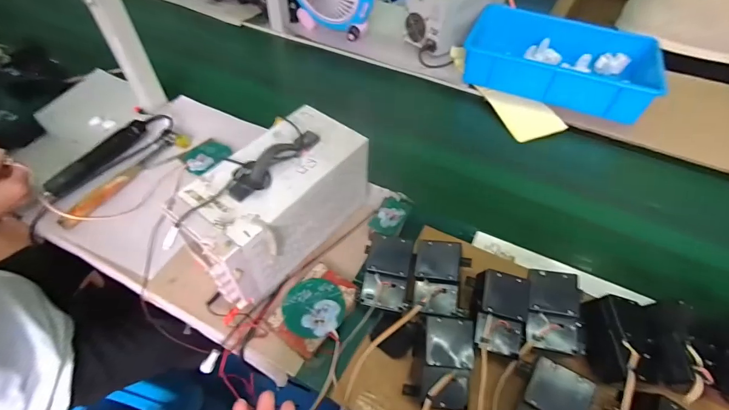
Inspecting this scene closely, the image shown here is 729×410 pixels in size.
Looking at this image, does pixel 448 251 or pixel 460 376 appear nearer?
pixel 460 376

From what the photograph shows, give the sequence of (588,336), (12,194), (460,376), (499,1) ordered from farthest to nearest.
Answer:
(499,1), (12,194), (588,336), (460,376)

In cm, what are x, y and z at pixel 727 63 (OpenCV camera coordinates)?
(108.9, -42.6, 109.9)

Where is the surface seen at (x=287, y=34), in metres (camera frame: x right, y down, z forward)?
(-0.203, -0.451, 0.966)

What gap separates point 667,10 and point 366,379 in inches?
54.70

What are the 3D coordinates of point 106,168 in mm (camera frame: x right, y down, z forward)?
(-458, -65, 649)

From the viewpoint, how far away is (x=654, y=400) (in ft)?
1.278

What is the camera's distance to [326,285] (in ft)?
1.747

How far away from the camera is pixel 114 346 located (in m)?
0.658

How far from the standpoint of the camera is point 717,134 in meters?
0.886

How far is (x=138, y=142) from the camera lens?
0.684 m

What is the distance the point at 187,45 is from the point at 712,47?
1521mm

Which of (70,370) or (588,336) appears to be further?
(70,370)

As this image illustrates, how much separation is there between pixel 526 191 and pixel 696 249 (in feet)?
1.096

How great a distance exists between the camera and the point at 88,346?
2.061ft

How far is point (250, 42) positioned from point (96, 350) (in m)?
0.876

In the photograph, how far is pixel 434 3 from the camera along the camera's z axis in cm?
88.1

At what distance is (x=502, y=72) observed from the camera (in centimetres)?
87.8

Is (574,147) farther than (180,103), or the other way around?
(574,147)

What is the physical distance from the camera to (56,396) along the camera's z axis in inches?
24.70

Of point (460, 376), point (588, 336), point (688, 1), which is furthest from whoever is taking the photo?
point (688, 1)

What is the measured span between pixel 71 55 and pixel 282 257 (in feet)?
2.929

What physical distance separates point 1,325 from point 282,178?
19.35 inches
